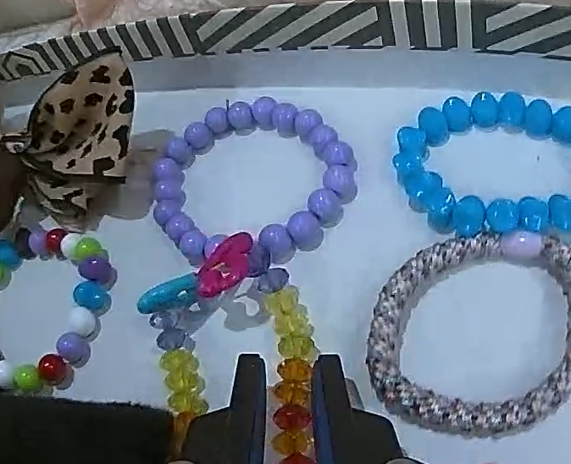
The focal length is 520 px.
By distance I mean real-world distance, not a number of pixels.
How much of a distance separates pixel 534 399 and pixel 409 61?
0.370ft

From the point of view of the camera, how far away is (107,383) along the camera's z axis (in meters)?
0.150

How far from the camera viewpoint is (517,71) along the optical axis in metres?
0.154

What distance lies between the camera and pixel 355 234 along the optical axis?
15.2 centimetres

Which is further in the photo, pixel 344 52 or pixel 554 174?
pixel 344 52

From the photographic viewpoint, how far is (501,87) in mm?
159

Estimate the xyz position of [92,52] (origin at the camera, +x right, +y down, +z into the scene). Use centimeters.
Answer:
(-8.2, -7.7, 20.3)

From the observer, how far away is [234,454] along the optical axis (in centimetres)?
8.3

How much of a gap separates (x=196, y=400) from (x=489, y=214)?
3.70 inches

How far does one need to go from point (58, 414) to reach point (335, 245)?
0.294 ft

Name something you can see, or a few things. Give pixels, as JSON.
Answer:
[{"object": "multicolour bead bracelet", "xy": [46, 309]}, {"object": "purple bead bracelet", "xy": [253, 174]}, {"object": "speckled hair ring", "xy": [482, 334]}, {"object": "blue bead bracelet", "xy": [507, 178]}, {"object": "yellow-orange bead strand", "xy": [287, 402]}]

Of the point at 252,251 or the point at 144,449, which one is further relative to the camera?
the point at 252,251

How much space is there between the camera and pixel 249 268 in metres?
0.145

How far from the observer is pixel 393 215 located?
0.499 ft

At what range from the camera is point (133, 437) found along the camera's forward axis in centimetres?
12.0

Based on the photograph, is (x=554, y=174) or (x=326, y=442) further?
(x=554, y=174)

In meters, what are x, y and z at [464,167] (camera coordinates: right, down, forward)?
(0.055, -0.020, 0.153)

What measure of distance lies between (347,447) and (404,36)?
0.128m
